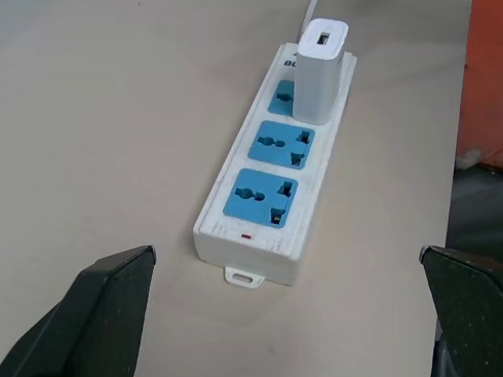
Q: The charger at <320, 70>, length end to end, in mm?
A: 57
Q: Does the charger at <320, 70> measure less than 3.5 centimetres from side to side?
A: yep
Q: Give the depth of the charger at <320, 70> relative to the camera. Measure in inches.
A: 8.5
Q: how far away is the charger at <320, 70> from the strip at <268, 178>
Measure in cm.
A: 6.3
